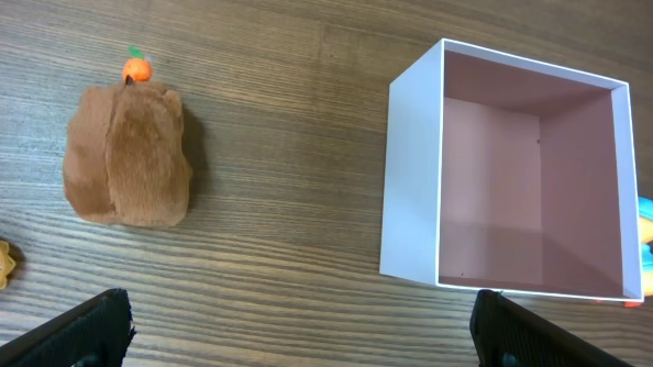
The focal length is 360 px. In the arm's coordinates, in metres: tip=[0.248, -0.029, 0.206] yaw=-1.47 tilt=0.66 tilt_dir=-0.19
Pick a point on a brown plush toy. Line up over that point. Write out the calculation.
Brown plush toy: pixel (128, 173)
Spot straight below the gripper: (246, 261)
Offset right in the image ~ -0.081 m
Offset up in the image ~ 0.058 m
Image right, in the arm's axes = (cos(yaw), sin(yaw)) = (cos(-1.47), sin(-1.47)) = (0.101, -0.995)
Image up, in the arm's axes = (-sin(yaw), cos(yaw)) = (0.995, 0.101)
Move = offset right * image right + offset up * image up = -0.081 * (0.101, -0.995) + 0.058 * (0.995, 0.101) = (0.050, 0.086) m
New position = tip + move = (0.248, -0.029) + (0.050, 0.086) = (0.298, 0.057) m
Distance to move = sqrt(0.050**2 + 0.086**2) = 0.099 m
Lined up already (within 0.02 m)? 0.099 >= 0.02, so no
